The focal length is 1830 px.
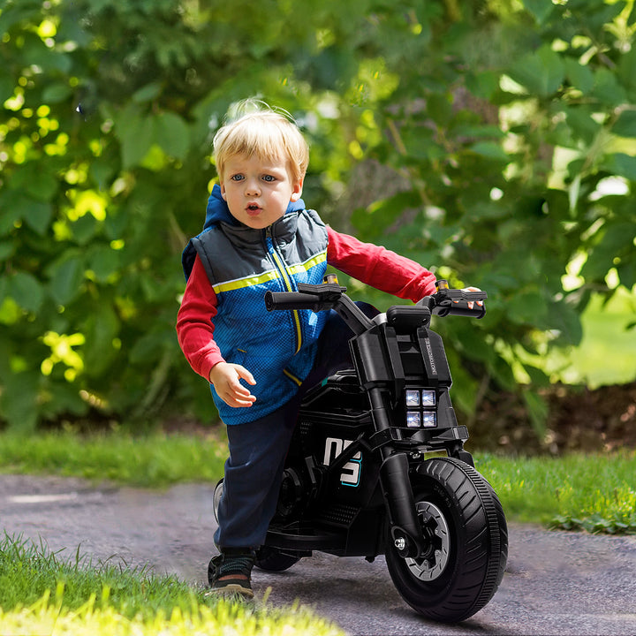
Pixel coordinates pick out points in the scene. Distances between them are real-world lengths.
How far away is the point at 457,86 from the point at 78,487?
10.6 feet

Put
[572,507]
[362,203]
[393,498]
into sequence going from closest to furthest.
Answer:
[393,498] < [572,507] < [362,203]

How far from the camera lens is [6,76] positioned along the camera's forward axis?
10.8m

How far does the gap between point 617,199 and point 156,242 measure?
295 cm

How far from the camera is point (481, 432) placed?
11852mm

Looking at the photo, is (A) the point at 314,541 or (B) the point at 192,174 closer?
(A) the point at 314,541

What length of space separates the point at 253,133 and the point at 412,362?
86 centimetres

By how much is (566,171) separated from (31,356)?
3.76 meters

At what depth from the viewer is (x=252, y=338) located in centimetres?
583

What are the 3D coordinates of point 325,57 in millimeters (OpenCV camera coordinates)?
(42, -1454, 10219)

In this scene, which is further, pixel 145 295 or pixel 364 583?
pixel 145 295

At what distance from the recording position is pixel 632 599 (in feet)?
18.6

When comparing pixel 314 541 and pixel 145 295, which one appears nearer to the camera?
pixel 314 541

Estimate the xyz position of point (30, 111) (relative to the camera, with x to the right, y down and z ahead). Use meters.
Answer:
(-1.84, -1.32, 11.70)

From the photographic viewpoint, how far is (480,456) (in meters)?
9.16

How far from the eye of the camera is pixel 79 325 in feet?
37.7

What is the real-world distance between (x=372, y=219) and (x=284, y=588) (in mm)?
4332

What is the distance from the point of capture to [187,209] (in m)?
11.1

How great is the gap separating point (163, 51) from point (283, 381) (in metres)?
4.71

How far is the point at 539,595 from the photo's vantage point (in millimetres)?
5867

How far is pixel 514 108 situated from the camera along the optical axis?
38.5 feet

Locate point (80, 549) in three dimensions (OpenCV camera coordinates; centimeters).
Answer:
(-90, 88, 698)

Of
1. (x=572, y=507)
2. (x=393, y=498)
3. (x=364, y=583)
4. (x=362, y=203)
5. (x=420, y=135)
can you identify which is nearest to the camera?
(x=393, y=498)
